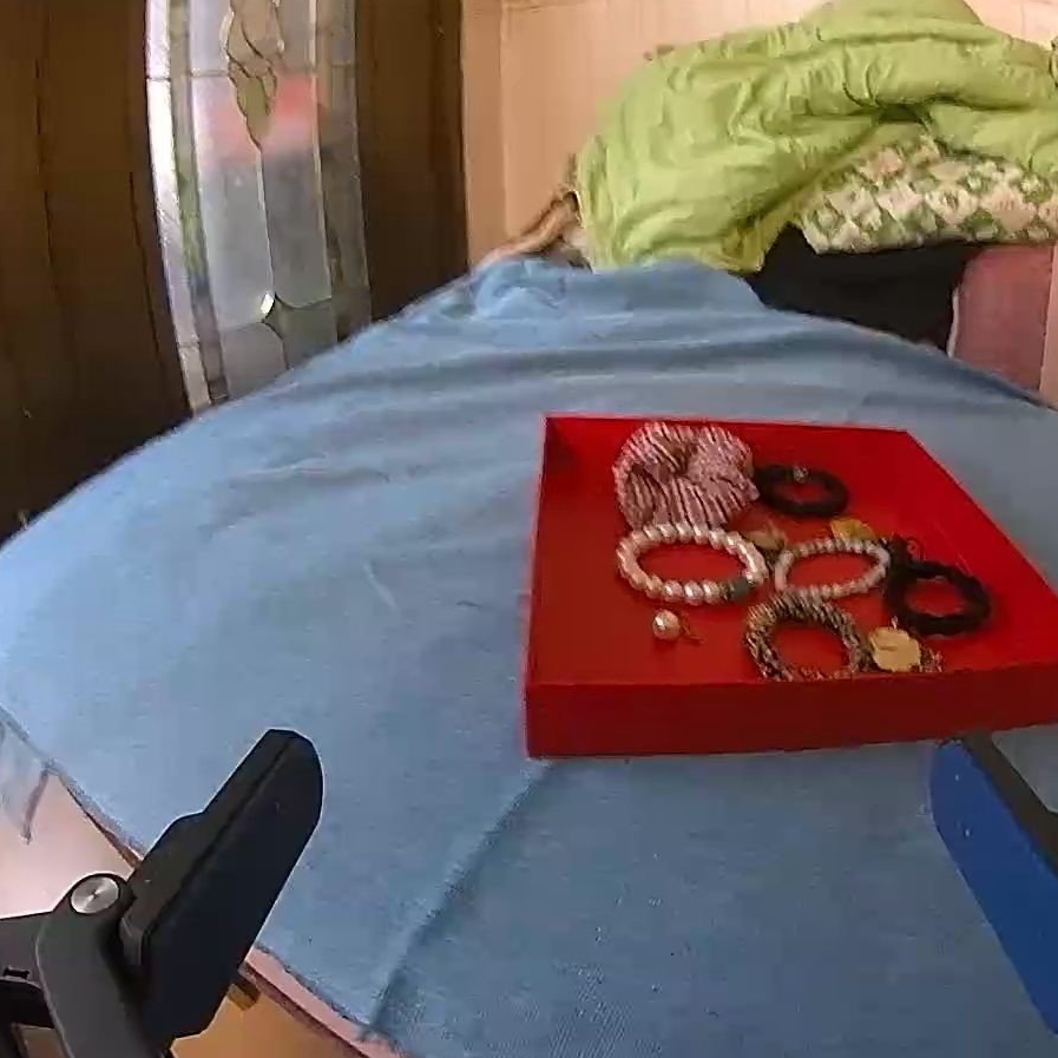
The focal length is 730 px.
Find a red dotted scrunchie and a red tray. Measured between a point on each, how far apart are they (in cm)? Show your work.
Red dotted scrunchie: at (676, 475), depth ≈ 39.8 cm
Red tray: at (604, 688), depth ≈ 23.3 cm
Difference in the image plane ≈ 8.7 cm
Depth difference = 39.8 − 23.3 = 16.5 cm
Straight-line distance = √(difference in the image plane² + depth difference²) = √(8.7² + 16.5²) = 18.7 cm
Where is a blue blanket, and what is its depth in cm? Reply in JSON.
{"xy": [735, 976], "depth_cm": 18.1}
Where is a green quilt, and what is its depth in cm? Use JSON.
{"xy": [879, 118], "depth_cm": 73.0}
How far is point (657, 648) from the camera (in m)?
0.30
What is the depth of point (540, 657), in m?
0.29
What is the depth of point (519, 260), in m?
0.85
